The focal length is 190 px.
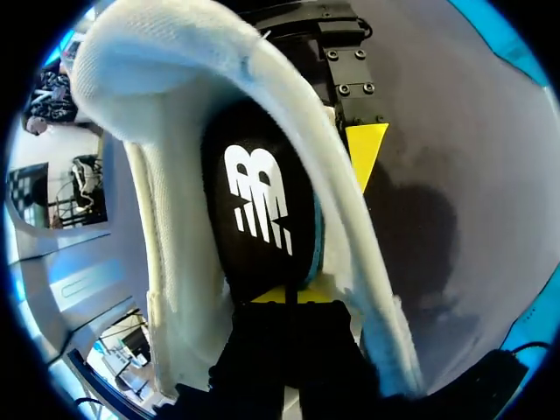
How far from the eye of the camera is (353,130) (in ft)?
0.23

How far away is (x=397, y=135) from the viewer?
10.2cm

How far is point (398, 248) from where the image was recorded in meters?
0.11

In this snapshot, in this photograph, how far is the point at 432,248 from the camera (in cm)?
10.8

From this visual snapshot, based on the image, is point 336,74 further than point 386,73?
No

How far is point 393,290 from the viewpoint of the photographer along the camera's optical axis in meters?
0.12

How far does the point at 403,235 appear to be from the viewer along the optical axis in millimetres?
112

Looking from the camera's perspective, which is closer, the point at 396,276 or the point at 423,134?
the point at 423,134

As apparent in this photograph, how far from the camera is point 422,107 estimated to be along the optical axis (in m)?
0.09

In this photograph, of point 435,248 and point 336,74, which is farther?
point 435,248

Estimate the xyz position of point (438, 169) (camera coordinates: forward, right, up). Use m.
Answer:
(0.098, 0.105, 0.033)

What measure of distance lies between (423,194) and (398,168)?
0.03 meters

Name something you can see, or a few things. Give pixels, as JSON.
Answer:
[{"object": "black insole", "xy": [263, 211]}]

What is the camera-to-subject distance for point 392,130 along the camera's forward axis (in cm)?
10.3

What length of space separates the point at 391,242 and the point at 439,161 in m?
0.07

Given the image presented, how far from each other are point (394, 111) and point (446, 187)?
0.07 m

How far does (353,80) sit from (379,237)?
9.9 centimetres

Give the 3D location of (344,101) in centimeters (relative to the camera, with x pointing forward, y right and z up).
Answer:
(6.7, 2.3, 5.0)
